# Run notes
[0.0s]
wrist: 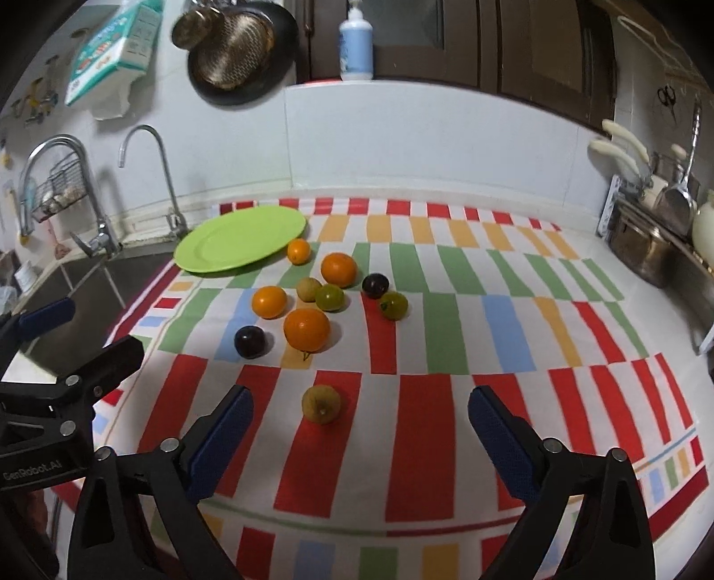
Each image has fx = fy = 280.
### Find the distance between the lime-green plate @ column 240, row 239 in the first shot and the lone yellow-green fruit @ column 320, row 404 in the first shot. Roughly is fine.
33 centimetres

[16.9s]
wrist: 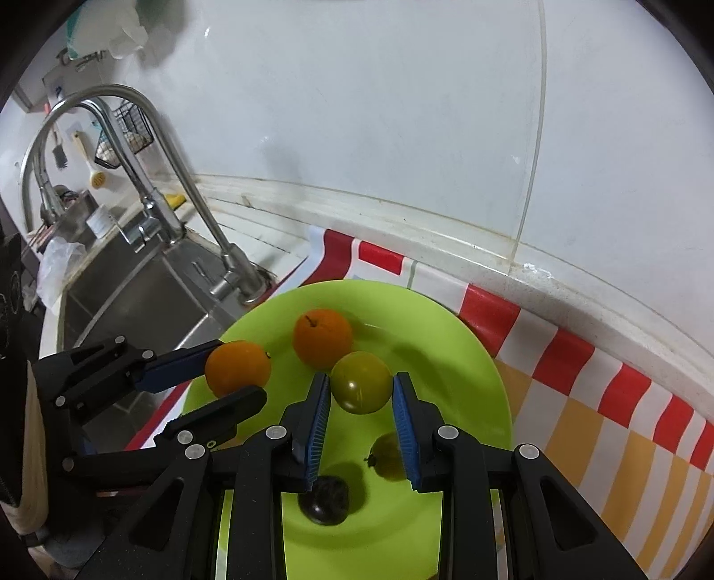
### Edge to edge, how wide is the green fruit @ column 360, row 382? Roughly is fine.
I'd estimate 3 centimetres.

